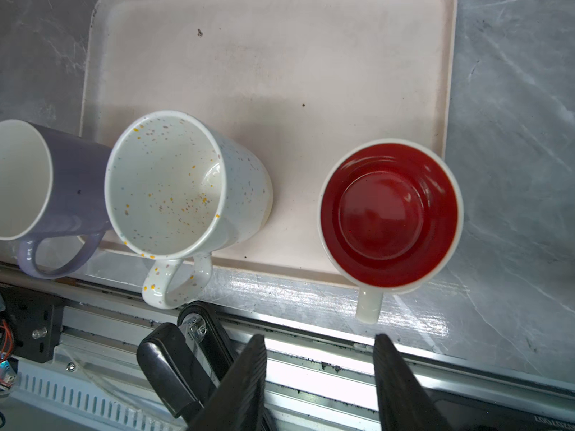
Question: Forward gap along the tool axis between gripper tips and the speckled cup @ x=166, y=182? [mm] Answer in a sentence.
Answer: The approach depth from the fingertips to the speckled cup @ x=166, y=182 is about 131 mm.

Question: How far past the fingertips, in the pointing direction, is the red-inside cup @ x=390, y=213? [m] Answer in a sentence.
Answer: The forward offset of the red-inside cup @ x=390, y=213 from the gripper's fingertips along the approach axis is 0.13 m.

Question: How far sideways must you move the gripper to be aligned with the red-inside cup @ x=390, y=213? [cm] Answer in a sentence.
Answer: The left/right displacement of the red-inside cup @ x=390, y=213 relative to the tool tip is 6 cm to the right.

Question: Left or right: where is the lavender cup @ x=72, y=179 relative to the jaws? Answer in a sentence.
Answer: The lavender cup @ x=72, y=179 lies to the gripper's left.

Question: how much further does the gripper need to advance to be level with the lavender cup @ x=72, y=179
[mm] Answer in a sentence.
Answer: The gripper's remaining advance to be level with the lavender cup @ x=72, y=179 is 122 mm.

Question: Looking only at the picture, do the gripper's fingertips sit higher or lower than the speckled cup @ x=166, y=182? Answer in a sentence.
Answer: In the picture, the gripper's fingertips appear lower than the speckled cup @ x=166, y=182.

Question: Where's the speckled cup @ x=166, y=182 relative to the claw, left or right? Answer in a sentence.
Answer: To bring the tool in line with the speckled cup @ x=166, y=182, nudge it left.

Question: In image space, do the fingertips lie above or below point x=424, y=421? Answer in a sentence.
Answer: The fingertips appear above point x=424, y=421 in the picture.

